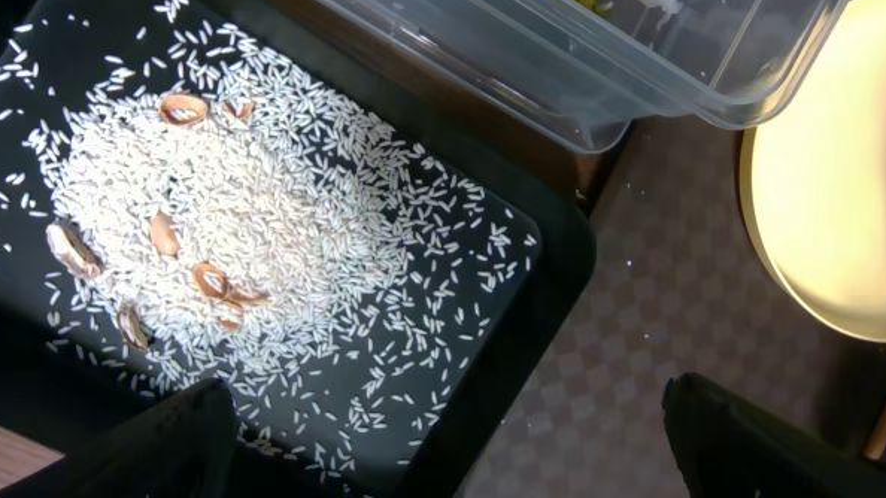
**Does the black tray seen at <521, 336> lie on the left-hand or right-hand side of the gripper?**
right

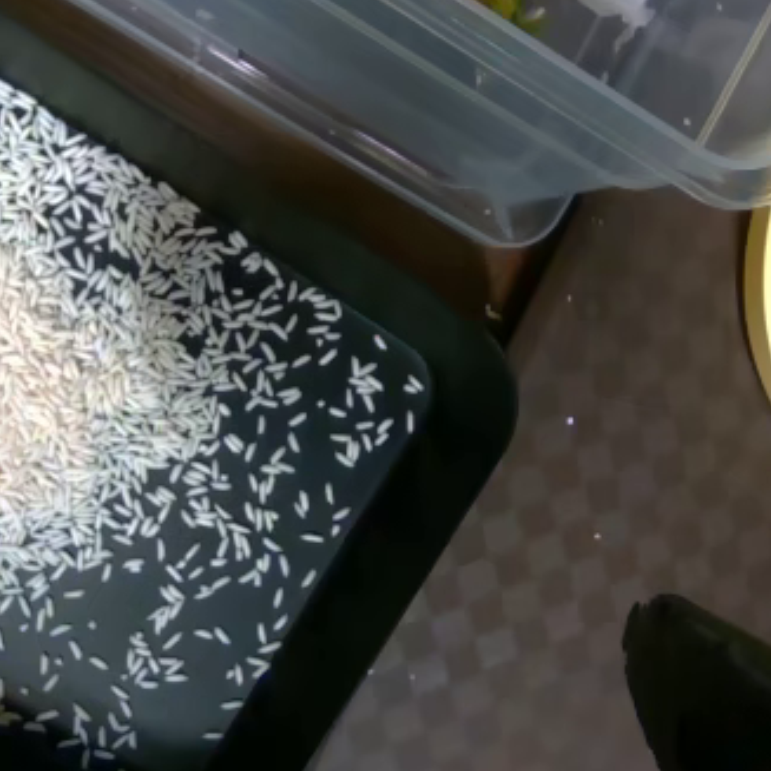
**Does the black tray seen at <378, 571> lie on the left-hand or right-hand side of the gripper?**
right

